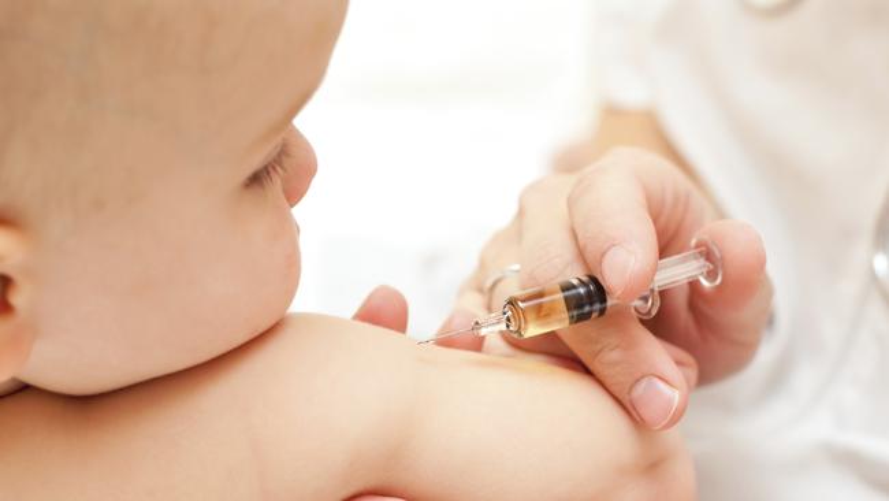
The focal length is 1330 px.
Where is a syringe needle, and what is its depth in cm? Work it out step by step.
Position in the image: (476, 327)
Endpoints: (417, 342), (508, 319)
Span in the image = √((508 − 417)² + (342 − 319)²) = 94 px
Physical span ≈ 2.5 cm
Depth = focal length × physical span ÷ span in the image = 1330 × 2.5 ÷ 94 = 35.4 cm
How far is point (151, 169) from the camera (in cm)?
27.8
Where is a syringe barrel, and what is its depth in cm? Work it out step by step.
Position in the image: (554, 307)
Endpoints: (508, 319), (605, 293)
Span in the image = √((605 − 508)² + (319 − 293)²) = 100 px
Physical span ≈ 2.6 cm
Depth = focal length × physical span ÷ span in the image = 1330 × 2.6 ÷ 100 = 34.6 cm
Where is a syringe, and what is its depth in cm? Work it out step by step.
Position in the image: (592, 299)
Endpoints: (420, 342), (721, 263)
Span in the image = √((721 − 420)² + (342 − 263)²) = 311 px
Physical span ≈ 8.1 cm
Depth = focal length × physical span ÷ span in the image = 1330 × 8.1 ÷ 311 = 34.6 cm
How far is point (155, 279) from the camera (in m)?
0.29
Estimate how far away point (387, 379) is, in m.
0.33
